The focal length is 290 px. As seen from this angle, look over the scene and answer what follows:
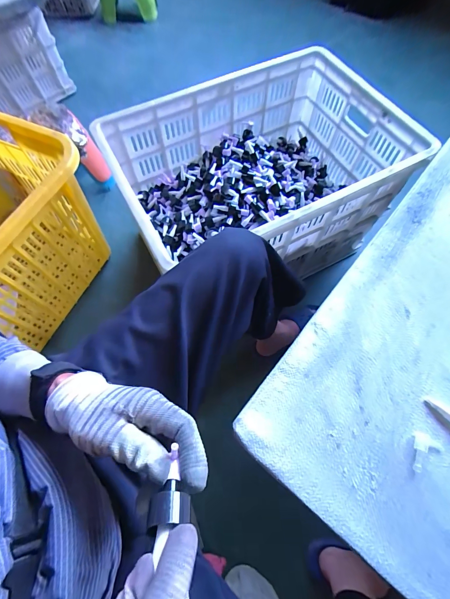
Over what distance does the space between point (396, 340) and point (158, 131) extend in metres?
0.745

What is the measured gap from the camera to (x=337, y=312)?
46.1 cm

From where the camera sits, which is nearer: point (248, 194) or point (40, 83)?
point (248, 194)

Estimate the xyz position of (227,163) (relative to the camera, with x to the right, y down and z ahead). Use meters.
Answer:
(0.007, -0.374, 0.784)

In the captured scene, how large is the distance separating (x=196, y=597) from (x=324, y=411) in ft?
0.882

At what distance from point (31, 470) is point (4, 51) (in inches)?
61.54

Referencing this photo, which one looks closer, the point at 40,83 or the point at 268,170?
the point at 268,170

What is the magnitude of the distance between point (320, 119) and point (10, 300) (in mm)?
979

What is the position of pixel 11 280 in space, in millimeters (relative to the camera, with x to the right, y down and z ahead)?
(-478, -42, 640)

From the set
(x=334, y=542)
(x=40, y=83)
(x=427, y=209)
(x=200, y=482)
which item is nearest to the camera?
(x=200, y=482)

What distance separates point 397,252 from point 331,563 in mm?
658

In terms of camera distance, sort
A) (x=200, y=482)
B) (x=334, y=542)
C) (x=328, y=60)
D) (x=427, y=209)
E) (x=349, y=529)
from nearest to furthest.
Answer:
1. (x=200, y=482)
2. (x=349, y=529)
3. (x=427, y=209)
4. (x=334, y=542)
5. (x=328, y=60)

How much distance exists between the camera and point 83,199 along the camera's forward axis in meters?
0.782

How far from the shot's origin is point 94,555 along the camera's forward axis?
258 mm

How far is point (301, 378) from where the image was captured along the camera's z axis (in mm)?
422

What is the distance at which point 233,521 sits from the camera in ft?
2.401

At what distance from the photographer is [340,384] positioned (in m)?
0.417

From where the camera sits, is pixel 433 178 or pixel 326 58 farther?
pixel 326 58

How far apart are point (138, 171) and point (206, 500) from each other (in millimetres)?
929

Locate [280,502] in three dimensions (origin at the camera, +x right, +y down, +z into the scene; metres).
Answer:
(0.139, 0.513, 0.730)

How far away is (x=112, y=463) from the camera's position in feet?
1.085

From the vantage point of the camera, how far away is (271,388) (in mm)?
419

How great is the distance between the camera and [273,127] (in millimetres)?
948
